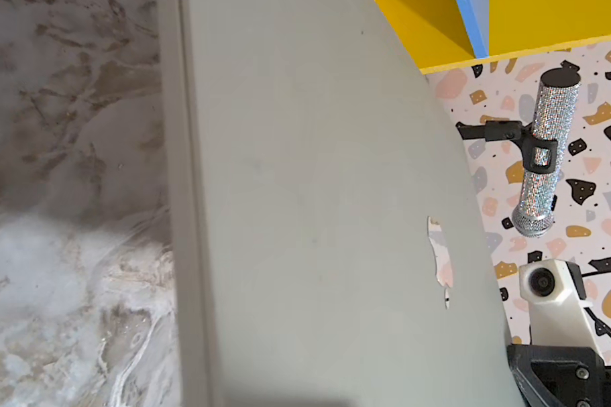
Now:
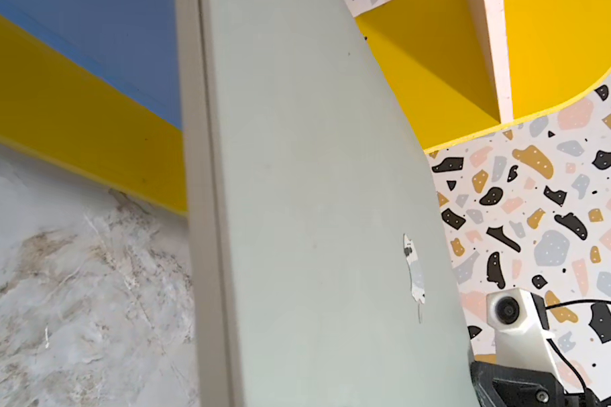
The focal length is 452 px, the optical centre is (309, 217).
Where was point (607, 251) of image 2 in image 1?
out of view
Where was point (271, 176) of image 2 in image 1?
moved
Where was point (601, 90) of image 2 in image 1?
out of view
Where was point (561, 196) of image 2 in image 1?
out of view
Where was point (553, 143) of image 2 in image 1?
out of view
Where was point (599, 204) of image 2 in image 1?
out of view
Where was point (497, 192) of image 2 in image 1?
out of view
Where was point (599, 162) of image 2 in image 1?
out of view
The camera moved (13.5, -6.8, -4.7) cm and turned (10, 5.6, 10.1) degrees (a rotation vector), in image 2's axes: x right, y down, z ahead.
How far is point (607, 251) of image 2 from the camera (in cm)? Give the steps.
Same point in image 1: out of view, so can't triangulate
Depth by eye ≈ 69.7 cm
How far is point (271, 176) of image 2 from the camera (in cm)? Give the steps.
Same point in image 1: it moved, so can't triangulate
Depth by eye ≈ 9.0 cm
